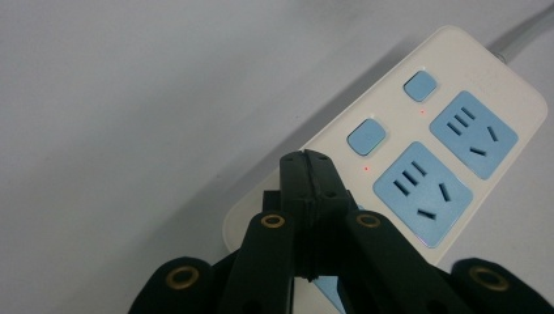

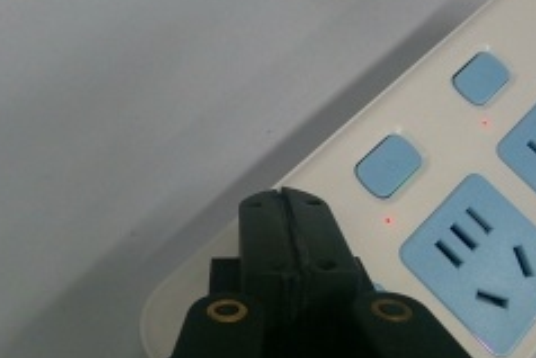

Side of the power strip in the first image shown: right.
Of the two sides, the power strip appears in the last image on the right.
